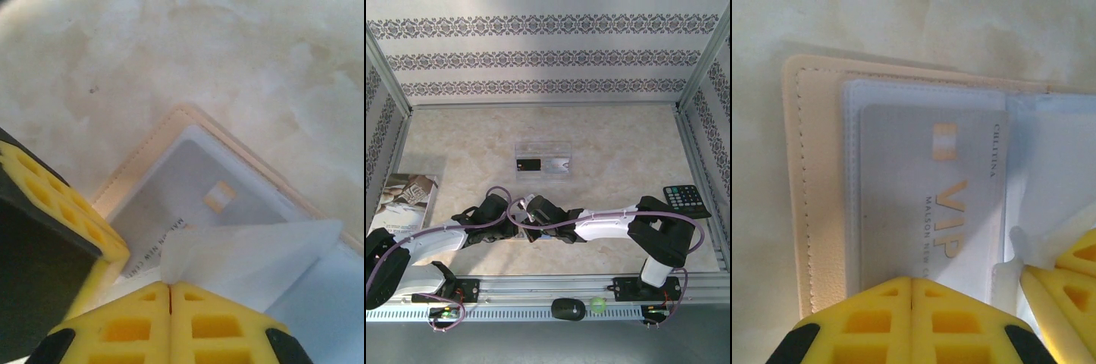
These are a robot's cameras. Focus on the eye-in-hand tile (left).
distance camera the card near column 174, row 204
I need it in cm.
13.3 centimeters.
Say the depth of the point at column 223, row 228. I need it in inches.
The point at column 223, row 228 sits about 4.8 inches away.
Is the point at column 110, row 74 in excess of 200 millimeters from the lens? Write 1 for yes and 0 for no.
0
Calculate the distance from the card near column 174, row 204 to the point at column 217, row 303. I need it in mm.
Straight line: 62 millimeters.
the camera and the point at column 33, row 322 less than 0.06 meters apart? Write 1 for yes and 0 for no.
0
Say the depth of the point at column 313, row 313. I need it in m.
The depth is 0.109 meters.
